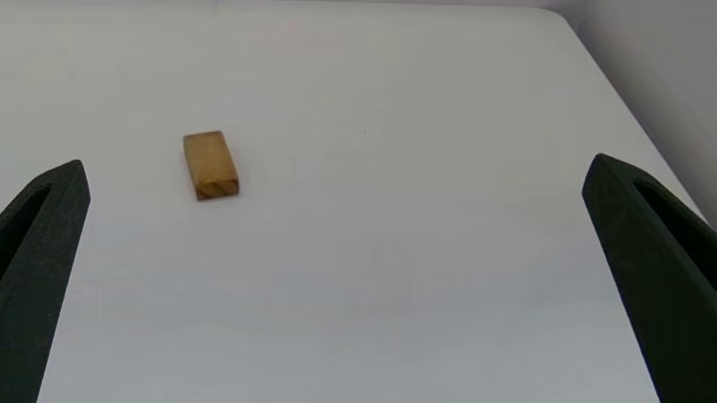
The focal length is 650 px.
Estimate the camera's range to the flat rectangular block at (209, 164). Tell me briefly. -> Approximately 0.419 m.
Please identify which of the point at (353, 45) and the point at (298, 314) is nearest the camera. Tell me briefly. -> Looks like the point at (298, 314).
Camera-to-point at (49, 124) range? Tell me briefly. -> Maybe 0.466 m.
